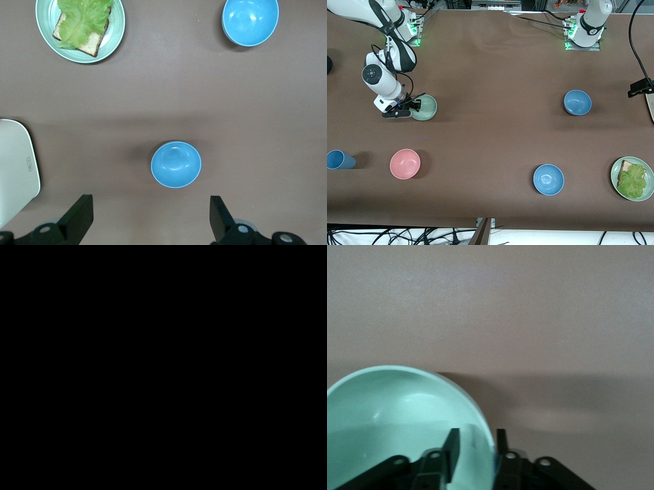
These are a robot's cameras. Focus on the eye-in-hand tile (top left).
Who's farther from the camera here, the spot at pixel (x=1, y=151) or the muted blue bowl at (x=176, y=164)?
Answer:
The muted blue bowl at (x=176, y=164).
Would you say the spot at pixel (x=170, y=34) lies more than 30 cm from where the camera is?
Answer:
Yes.
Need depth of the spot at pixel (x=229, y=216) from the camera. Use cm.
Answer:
~12 cm.
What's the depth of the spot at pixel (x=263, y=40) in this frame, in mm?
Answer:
~477 mm.
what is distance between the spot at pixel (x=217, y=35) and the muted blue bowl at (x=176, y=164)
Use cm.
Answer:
~36 cm.
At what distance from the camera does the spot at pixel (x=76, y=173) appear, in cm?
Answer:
~57 cm.
